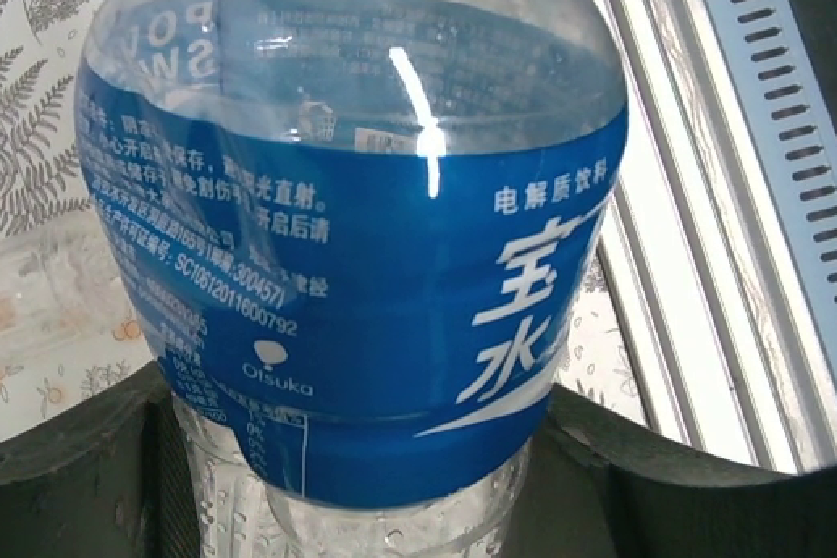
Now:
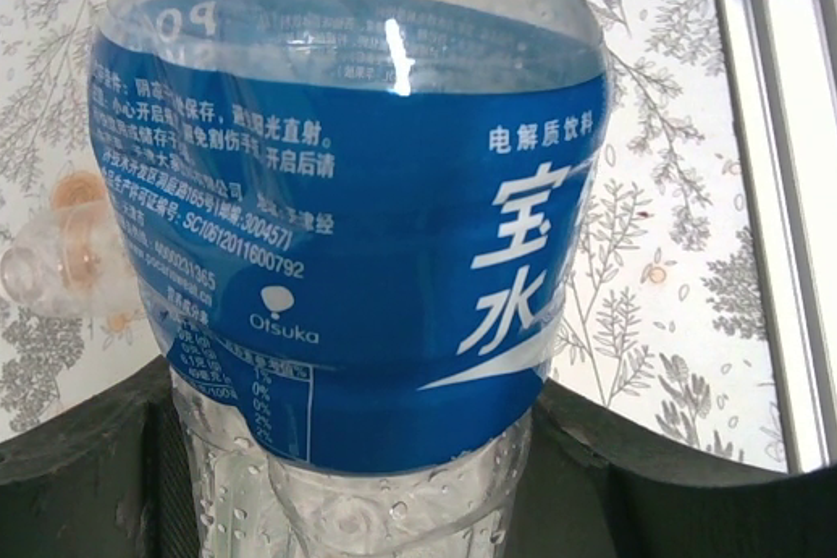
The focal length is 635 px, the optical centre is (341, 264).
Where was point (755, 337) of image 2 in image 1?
[597, 289]
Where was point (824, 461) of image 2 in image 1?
[669, 389]
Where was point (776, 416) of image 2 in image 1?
[624, 357]
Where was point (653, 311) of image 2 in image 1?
hidden
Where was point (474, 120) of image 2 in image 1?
moved
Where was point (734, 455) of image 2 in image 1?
[596, 399]
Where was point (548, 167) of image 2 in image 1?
moved
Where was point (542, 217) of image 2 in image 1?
moved
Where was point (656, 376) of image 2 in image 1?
hidden
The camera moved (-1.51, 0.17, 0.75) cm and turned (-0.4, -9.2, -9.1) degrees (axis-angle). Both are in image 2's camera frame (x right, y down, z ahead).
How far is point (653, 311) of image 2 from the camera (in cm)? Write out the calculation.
Match in image 1: hidden, so can't triangulate
Depth: about 30.9 cm
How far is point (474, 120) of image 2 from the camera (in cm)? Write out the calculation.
Match in image 1: it moved, so can't triangulate
Depth: about 5.6 cm
